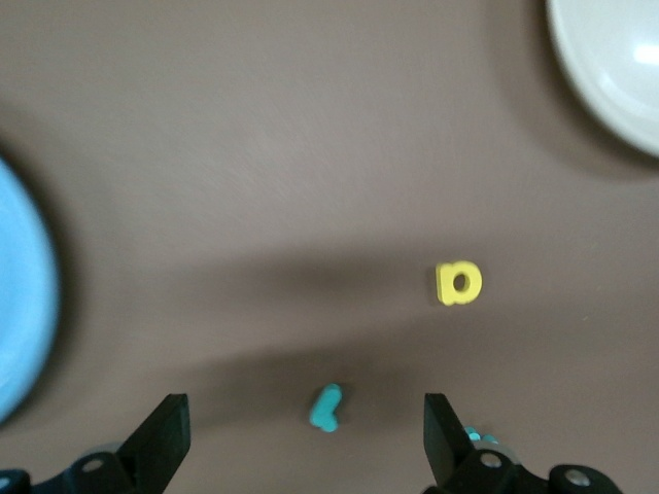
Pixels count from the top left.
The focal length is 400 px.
Euclidean distance to the yellow letter from fingertips:
0.114 metres
Euclidean distance to the blue plate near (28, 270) from fingertips:
0.164 metres
